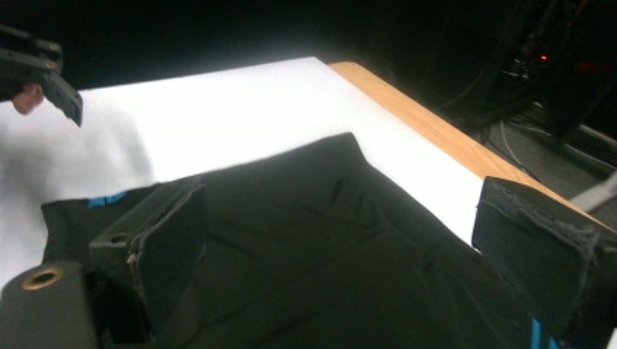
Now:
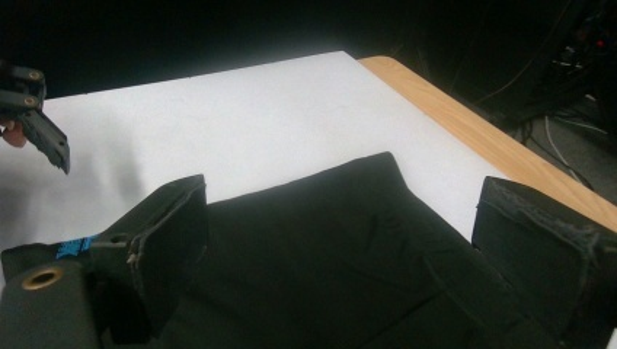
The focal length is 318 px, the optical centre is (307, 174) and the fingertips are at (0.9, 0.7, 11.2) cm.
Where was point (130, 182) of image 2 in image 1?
[134, 158]
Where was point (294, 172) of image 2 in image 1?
[275, 148]
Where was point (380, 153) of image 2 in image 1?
[343, 133]
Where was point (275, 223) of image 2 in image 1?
[260, 185]
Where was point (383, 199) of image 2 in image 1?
[346, 168]
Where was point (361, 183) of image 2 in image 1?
[328, 157]
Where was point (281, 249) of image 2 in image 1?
[265, 203]
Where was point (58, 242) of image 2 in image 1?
[86, 197]
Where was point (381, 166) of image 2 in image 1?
[344, 143]
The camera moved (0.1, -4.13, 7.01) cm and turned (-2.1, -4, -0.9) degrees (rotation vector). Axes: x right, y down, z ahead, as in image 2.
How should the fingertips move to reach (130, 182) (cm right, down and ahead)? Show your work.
Same point in image 1: (134, 158)
Lens distortion: small
Corrected for the turn = (134, 158) rotated by (2.1, 4, 0.9) degrees = (162, 145)
Disparity in y = 145 - 182 = -37 px
Pixels from centre = 145 - 174 = -29 px
Depth = (focal length * move down - pixels from centre * move ahead) / disparity = (318 * (-4.13) - (-29) * 7.01) / (-37) = (-1313.34 - (-203.29)) / (-37) = -1110.05 / (-37) = 30.0 cm
Right of the camera: about -16.9 cm
Down from the camera: about 0.8 cm
Offset = (right, down, depth) - fingertips = (-16.9, 0.8, 30.0) - (0.9, 0.7, 11.2) = (-17.8, 0.1, 18.8) cm
Would closing now pinch that exact spot? no
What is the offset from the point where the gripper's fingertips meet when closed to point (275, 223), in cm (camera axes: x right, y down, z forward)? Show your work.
Same point in image 1: (260, 185)
Lens distortion: small
Corrected for the turn = (260, 185) rotated by (2.1, 4, 0.9) degrees = (282, 173)
Disparity in y = 173 - 223 = -50 px
Pixels from centre = 173 - 174 = -1 px
Depth = (focal length * move down - pixels from centre * move ahead) / disparity = (318 * (-4.13) - (-1) * 7.01) / (-50) = (-1313.34 - (-7.01)) / (-50) = -1306.33 / (-50) = 26.1 cm
Right of the camera = (x - centre x) * depth / focal length = (275 - 307) * 26.1 / 318 = -2.6 cm
Down from the camera = (y - centre y) * depth / focal length = (223 - 174) * 26.1 / 318 = 4.0 cm
Offset = (right, down, depth) - fingertips = (-2.6, 4.0, 26.1) - (0.9, 0.7, 11.2) = (-3.5, 3.3, 14.9) cm
Would closing now pinch that exact spot? no
